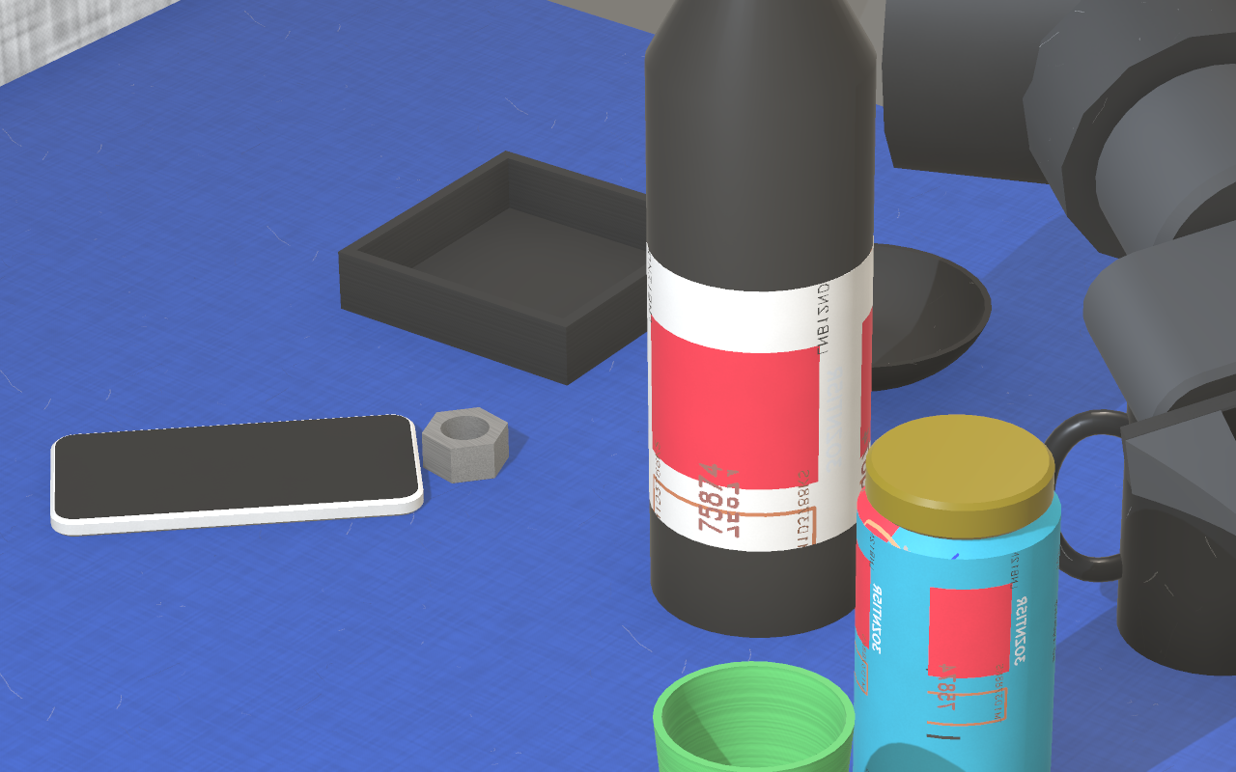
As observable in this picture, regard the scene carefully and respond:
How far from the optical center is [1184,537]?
67.30 inches

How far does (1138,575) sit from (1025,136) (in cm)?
49.2

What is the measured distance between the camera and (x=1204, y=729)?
1.702 meters

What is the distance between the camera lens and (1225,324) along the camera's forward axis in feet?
3.844

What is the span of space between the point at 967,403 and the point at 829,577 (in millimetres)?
191

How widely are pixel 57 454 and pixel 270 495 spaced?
10.0cm

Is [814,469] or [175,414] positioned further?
[175,414]

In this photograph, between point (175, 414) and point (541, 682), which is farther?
point (175, 414)

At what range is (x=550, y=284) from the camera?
2021mm

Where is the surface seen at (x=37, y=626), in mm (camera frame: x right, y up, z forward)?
(-232, -96, 1777)

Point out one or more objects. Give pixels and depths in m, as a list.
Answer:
- jar (956, 599): 1.572 m
- tray (511, 267): 2.036 m

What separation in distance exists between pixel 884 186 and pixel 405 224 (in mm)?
241

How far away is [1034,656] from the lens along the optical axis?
1.598 metres

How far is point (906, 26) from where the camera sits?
49.78 inches

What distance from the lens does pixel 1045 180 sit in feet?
4.244

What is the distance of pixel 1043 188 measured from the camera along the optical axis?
6.910 feet

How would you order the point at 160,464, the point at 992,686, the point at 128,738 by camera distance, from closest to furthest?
the point at 992,686 → the point at 128,738 → the point at 160,464

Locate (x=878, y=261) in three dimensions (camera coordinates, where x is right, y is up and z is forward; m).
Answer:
(0.116, 0.056, 1.994)
